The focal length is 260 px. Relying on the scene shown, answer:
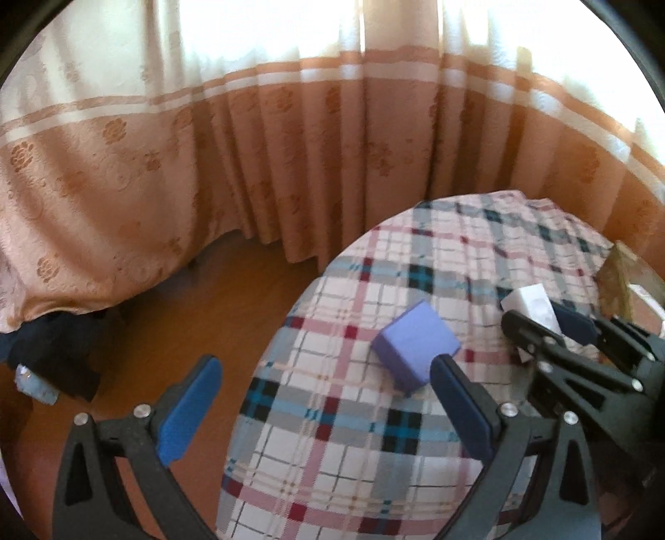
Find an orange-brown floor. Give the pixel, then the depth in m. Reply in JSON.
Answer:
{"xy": [187, 312], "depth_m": 0.934}

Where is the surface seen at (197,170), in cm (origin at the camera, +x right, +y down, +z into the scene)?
(-48.2, -42.9, 80.2)

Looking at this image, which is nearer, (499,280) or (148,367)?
(499,280)

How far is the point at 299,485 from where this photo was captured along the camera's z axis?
9.5 centimetres

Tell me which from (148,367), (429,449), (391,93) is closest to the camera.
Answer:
(429,449)

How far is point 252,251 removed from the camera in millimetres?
1099

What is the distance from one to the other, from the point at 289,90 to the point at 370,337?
0.637 meters

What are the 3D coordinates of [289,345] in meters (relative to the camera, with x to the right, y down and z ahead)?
(-0.021, 0.036, 0.148)

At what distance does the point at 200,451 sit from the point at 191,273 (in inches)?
30.13

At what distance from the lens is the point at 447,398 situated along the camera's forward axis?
3.34 inches

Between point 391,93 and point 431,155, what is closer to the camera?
point 391,93

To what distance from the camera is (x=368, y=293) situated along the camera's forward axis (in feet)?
0.559

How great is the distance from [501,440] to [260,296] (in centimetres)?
95.4

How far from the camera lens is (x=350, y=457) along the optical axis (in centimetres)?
10.5

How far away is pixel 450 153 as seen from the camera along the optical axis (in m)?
0.396

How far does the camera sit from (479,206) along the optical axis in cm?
23.5

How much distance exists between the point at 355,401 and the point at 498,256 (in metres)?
0.179

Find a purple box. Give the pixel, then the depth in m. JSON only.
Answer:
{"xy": [416, 347], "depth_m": 0.126}

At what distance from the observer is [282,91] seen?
504mm
